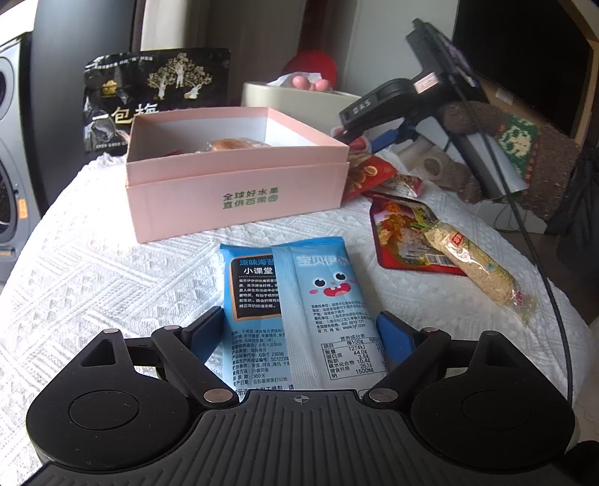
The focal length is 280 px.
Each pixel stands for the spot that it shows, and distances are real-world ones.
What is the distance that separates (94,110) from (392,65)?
3.388 ft

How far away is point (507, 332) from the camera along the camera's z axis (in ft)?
0.559

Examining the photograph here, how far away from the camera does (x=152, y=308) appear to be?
0.501ft

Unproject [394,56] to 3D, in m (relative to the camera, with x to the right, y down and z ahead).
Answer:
(0.370, -0.751, 0.867)

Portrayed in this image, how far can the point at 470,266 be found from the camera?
8.36 inches

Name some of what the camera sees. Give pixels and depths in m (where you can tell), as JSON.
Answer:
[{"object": "red nut packet", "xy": [371, 176], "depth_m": 0.309}, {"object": "long beige snack", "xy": [472, 258], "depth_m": 0.212}, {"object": "black bag", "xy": [157, 97], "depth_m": 0.336}, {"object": "blue snack packet", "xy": [300, 299], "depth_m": 0.144}, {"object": "knitted sleeve", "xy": [524, 150]}, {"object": "open pink box", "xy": [240, 187], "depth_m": 0.215}]

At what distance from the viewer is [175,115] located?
311mm

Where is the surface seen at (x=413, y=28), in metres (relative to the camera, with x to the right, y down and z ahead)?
(0.447, -0.869, 0.786)

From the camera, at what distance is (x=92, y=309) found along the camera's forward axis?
0.457ft

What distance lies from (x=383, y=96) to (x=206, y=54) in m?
0.283

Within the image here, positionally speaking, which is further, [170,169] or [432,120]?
[432,120]

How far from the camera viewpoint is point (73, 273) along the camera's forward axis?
158mm

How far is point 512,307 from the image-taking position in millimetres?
192

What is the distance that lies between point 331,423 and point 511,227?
2127 mm

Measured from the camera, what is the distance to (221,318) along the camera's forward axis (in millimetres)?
131

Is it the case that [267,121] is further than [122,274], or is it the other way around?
[267,121]

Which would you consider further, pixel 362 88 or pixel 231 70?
pixel 362 88
